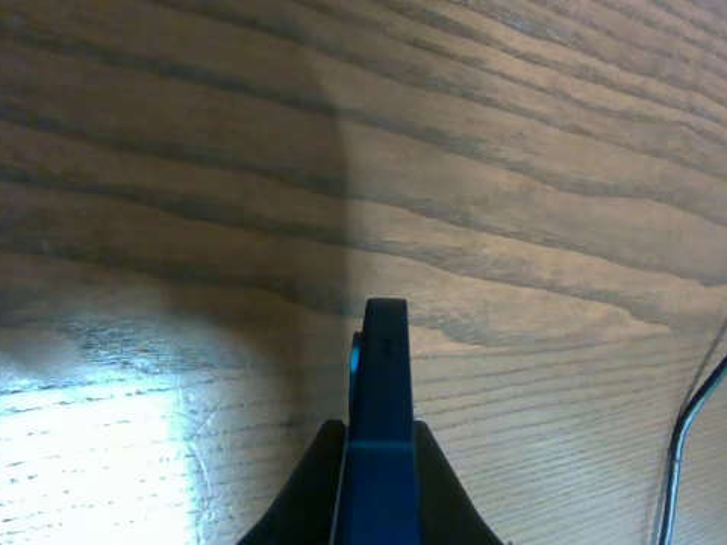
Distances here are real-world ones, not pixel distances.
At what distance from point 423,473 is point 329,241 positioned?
0.063m

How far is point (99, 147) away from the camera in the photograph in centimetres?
9.2

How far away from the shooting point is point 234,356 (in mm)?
116

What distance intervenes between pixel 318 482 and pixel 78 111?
0.249 feet

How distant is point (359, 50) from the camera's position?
10.8 cm

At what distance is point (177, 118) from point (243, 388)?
62mm

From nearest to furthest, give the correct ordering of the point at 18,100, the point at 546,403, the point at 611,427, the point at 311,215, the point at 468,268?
the point at 18,100 < the point at 311,215 < the point at 468,268 < the point at 546,403 < the point at 611,427

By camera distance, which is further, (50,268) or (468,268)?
(468,268)

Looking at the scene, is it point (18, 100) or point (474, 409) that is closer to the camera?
point (18, 100)

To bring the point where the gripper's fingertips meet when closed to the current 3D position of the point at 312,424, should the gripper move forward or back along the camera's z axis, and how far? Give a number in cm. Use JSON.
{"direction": "forward", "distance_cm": 3.6}

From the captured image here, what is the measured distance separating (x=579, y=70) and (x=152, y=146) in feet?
0.379

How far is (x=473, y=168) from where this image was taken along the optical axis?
0.131 meters

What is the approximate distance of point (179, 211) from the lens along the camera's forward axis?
0.101 metres

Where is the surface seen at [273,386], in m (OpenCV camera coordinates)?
(-0.022, 0.028, 0.123)

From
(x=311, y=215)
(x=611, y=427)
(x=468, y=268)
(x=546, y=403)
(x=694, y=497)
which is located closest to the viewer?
(x=311, y=215)

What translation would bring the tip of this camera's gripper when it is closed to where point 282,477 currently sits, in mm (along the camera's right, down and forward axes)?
(-24, 21, 36)

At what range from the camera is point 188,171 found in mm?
100

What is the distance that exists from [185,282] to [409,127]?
6.3 centimetres

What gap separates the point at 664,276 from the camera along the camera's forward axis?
0.610ft

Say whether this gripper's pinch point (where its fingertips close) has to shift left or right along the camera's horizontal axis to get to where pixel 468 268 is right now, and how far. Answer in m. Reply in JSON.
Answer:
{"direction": "right", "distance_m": 0.028}

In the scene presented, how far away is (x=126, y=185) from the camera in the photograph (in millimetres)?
96

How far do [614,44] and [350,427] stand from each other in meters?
0.136

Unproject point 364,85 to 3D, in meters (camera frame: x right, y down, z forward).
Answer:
(0.000, -0.042, 0.111)

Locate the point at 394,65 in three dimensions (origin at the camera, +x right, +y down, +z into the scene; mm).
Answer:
(7, -48, 113)

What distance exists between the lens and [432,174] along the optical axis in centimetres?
12.6

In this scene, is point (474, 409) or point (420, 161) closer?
point (420, 161)

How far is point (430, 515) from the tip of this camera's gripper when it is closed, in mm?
36
